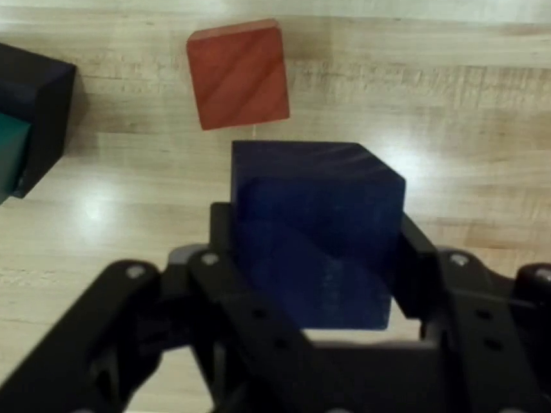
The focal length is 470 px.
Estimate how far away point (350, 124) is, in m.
0.309
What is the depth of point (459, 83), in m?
0.295
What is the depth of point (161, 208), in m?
0.342
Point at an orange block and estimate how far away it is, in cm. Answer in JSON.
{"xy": [236, 53], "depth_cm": 24.2}
